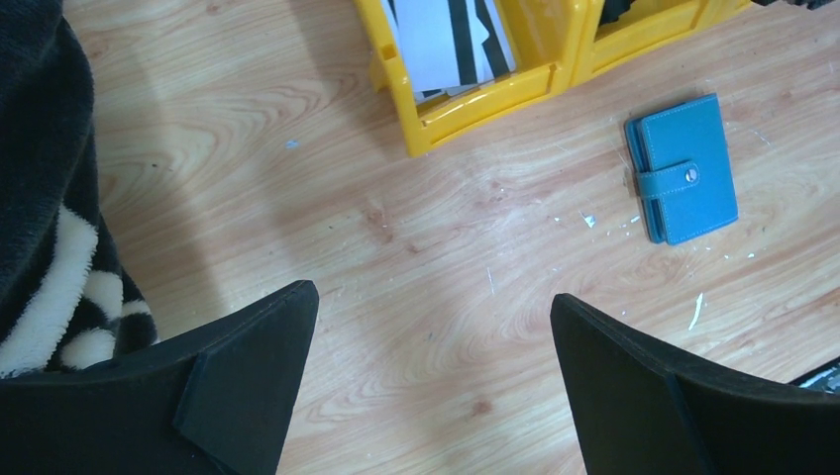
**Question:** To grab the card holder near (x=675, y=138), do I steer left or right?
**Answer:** Right

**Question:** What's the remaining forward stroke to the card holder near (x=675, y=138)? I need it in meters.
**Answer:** 0.192 m

